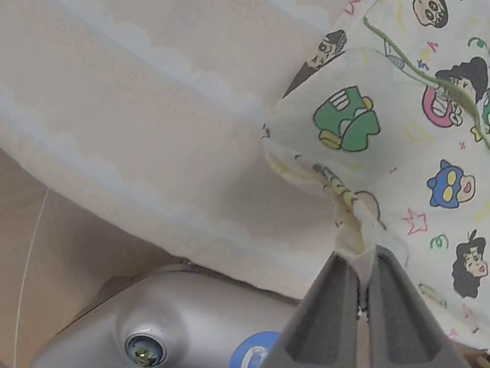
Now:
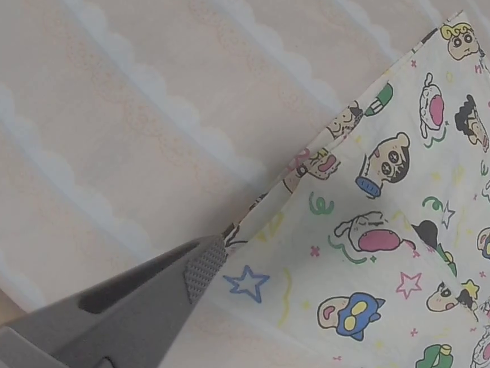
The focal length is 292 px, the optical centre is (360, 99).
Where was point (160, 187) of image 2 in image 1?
[234, 37]
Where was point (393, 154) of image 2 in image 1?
[432, 3]
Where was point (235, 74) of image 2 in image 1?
out of view
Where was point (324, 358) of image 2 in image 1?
[407, 198]
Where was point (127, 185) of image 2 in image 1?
[203, 39]
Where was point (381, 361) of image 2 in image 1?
[459, 202]
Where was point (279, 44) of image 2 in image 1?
out of view
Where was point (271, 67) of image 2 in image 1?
out of view
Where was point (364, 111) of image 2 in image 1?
out of view
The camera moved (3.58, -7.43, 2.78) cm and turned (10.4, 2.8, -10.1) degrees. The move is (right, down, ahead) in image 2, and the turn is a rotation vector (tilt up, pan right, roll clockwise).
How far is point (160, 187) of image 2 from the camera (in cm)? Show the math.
In image 1: (234, 37)
Lens distortion: too large to triangulate
Depth by eye: about 14.9 cm
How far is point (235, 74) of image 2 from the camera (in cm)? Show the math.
In image 1: out of view, so can't triangulate
Depth by eye: about 18.6 cm
